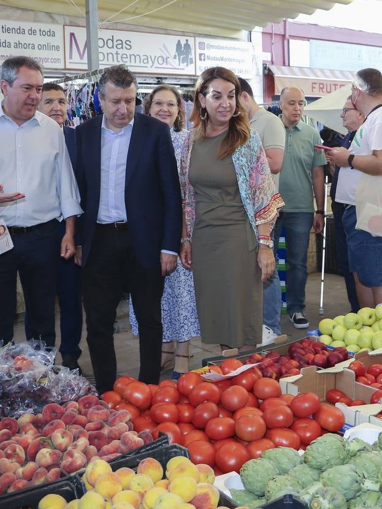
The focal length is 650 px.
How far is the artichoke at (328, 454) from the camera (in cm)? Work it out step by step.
Edge pixels: (302, 455), (347, 455)
Real span ≈ 12.0 cm
Span in pixels = 347 − 302 = 45 px
Distance = focal length × real span / span in pixels = 650 × 12.0 / 45 = 173.3 cm
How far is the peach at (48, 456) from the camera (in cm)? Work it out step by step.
Edge pixels: (35, 457), (61, 457)
Real span ≈ 7.0 cm
Span in pixels = 61 − 35 = 26 px
Distance = focal length × real span / span in pixels = 650 × 7.0 / 26 = 175.0 cm
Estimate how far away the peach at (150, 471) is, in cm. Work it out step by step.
Edge pixels: (138, 463), (163, 476)
Real span ≈ 6.9 cm
Span in pixels = √((163 − 138)² + (476 − 463)²) = 28 px
Distance = focal length × real span / span in pixels = 650 × 6.9 / 28 = 160.2 cm
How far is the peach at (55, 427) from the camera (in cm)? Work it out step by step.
Edge pixels: (42, 434), (64, 423)
Real span ≈ 7.2 cm
Span in pixels = √((64 − 42)² + (434 − 423)²) = 25 px
Distance = focal length × real span / span in pixels = 650 × 7.2 / 25 = 187.2 cm
